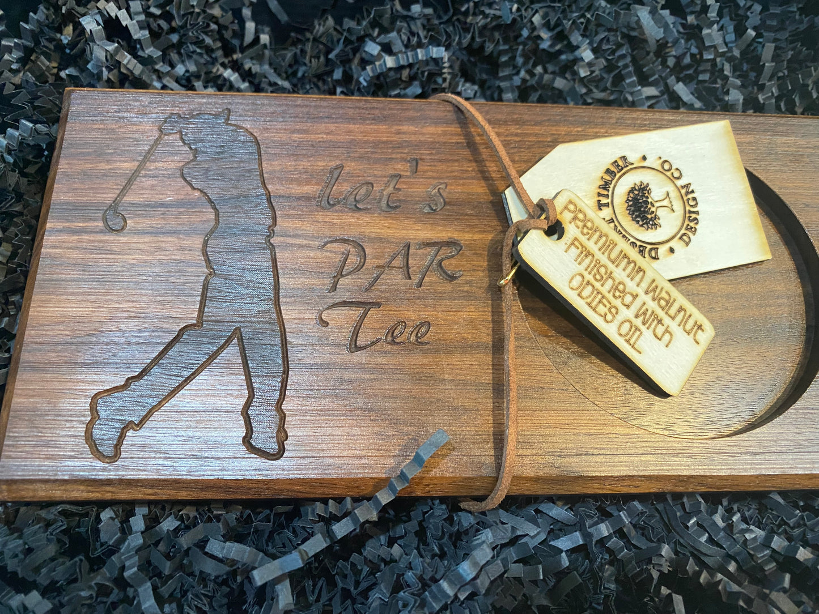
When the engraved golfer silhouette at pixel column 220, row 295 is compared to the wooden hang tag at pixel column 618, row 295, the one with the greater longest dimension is the engraved golfer silhouette.
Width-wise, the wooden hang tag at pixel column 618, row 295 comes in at two centimetres.
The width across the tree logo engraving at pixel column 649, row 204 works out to three centimetres.
